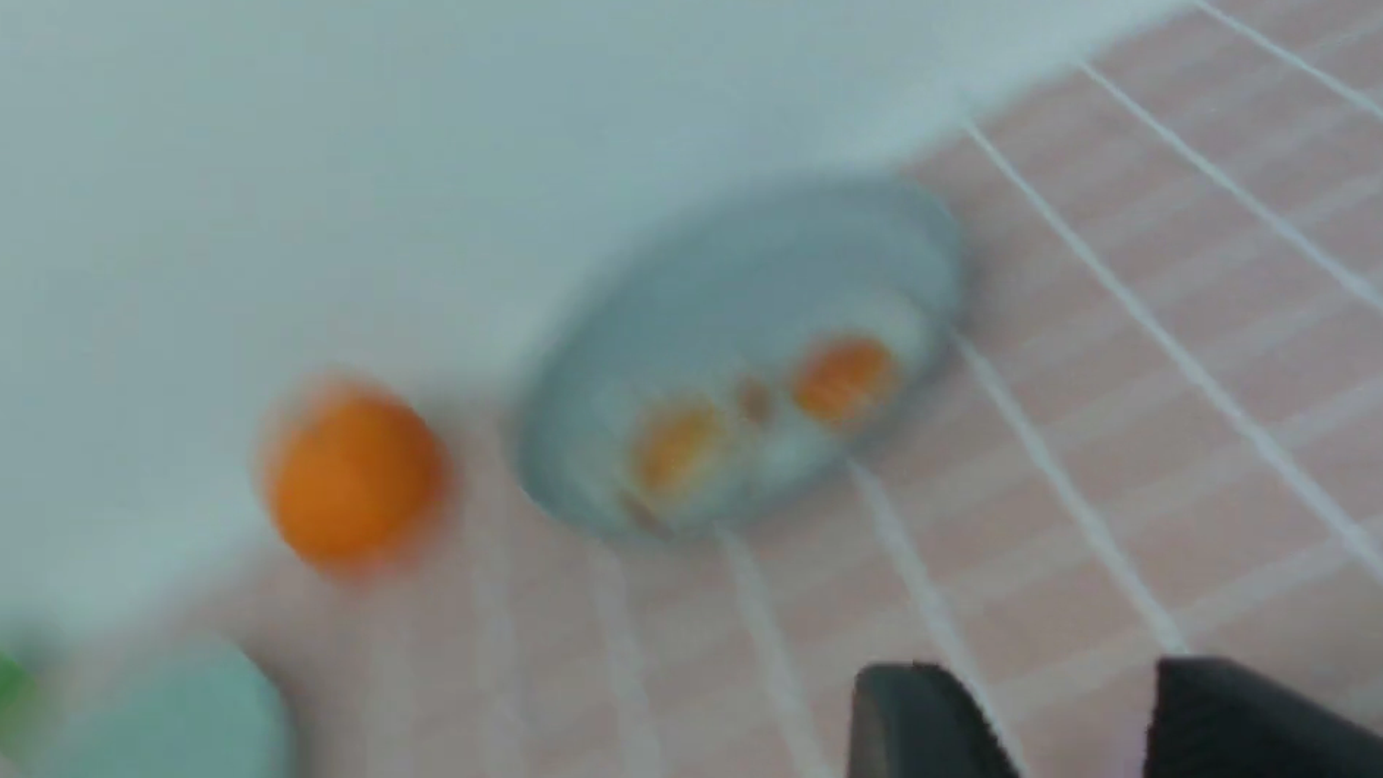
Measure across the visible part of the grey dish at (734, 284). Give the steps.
Actual size: about 18.3 cm
Edge pixels: (549, 515), (933, 198)
Size in the image = sqrt((933 - 549)^2 + (515 - 198)^2) = 498 px
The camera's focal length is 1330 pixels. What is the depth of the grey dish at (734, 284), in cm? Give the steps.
Distance = focal length * actual size / size in the image = 1330 * 18.3 / 498 = 48.9 cm
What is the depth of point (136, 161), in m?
0.547
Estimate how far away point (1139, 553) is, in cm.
34.0
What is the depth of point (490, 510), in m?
0.533
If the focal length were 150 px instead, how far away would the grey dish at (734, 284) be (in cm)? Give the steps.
Distance = focal length * actual size / size in the image = 150 * 18.3 / 498 = 5.5 cm
